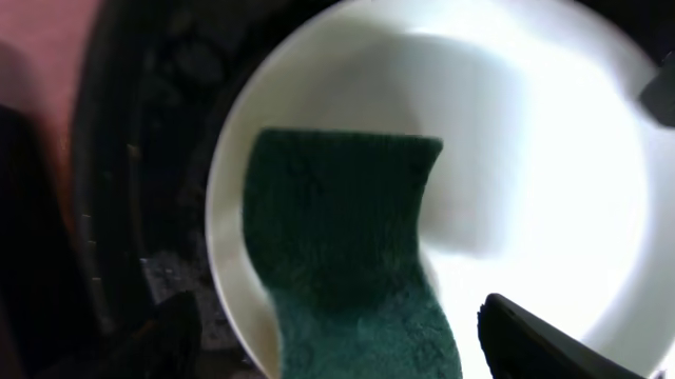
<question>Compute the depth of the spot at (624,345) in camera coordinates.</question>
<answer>About 0.139 m</answer>
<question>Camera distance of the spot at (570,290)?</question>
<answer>About 0.142 m</answer>
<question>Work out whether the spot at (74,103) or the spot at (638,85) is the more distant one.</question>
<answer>The spot at (74,103)</answer>
